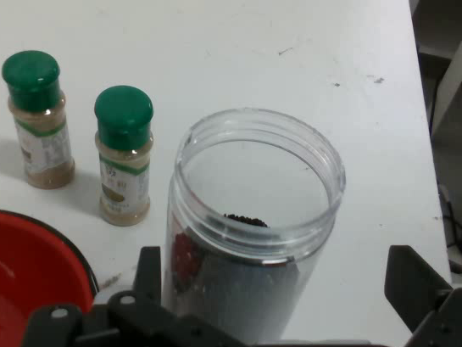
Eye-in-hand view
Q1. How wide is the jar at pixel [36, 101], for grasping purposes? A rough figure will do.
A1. 33 millimetres

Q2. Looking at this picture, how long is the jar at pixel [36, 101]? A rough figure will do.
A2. 105 millimetres

